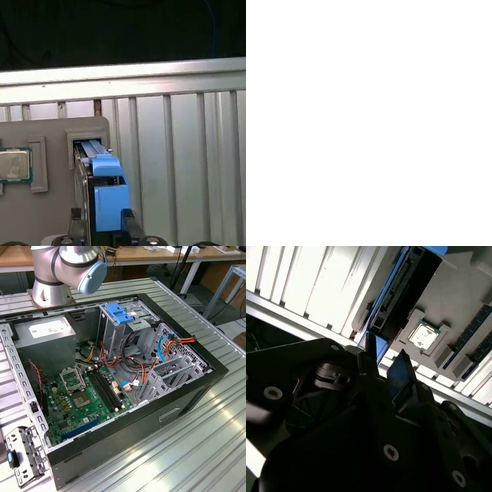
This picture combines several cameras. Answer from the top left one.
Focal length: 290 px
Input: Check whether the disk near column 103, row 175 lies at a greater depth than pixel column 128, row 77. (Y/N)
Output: N
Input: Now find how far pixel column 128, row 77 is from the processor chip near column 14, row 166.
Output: 6.2 inches
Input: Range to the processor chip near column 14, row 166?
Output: Maybe 11.5 inches.
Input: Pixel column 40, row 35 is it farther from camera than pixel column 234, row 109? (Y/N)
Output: Y
